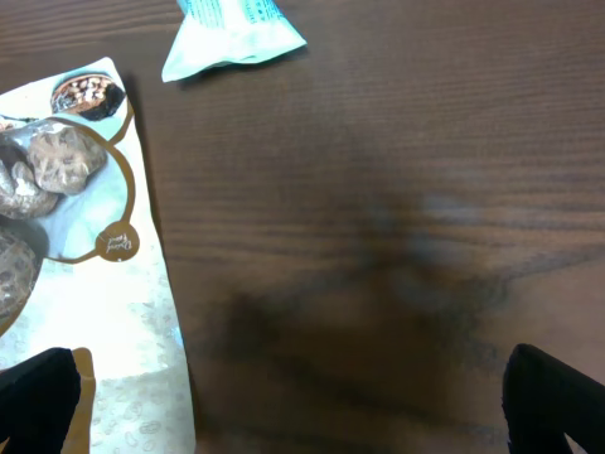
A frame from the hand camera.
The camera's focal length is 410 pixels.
Looking at this photo, what's the depth of pixel x=342, y=98?

Depth: 24.0 cm.

Estimate the real-world distance between pixel x=43, y=314 and pixel x=446, y=75.

roughly 25.1 cm

quick check: pixel x=77, y=338 or pixel x=446, y=75 closer to cam?

That would be pixel x=77, y=338.

how much further back is pixel x=42, y=228 compared to pixel x=107, y=385

3.7 cm more distance.

